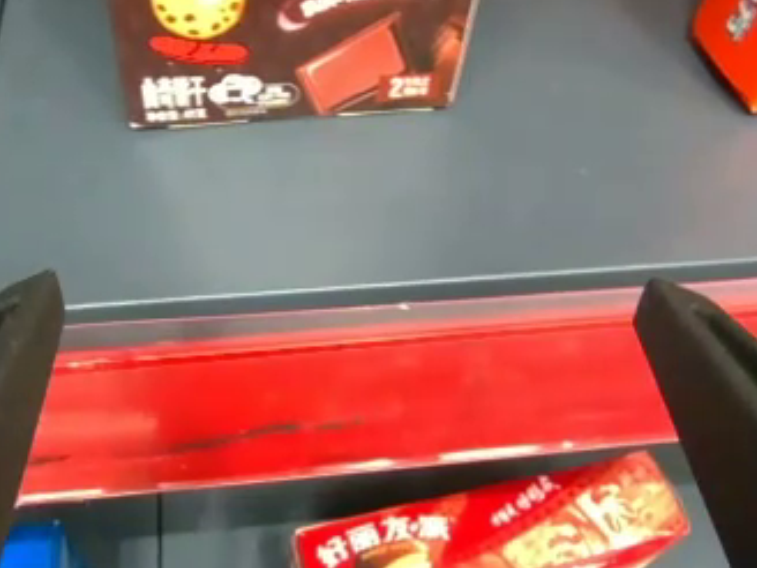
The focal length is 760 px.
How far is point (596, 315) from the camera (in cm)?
18.2
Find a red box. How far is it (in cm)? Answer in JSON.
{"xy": [425, 566], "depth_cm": 45.0}
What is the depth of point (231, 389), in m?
0.180
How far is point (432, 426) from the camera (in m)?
0.195
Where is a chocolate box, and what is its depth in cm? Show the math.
Pixel: (291, 10)
Edge pixels: (111, 17), (471, 17)
Size in pixels = 471 − 111 = 360 px
Real size ≈ 8.9 cm
Depth = focal length × real size / size in pixels = 760 × 8.9 / 360 = 18.8 cm
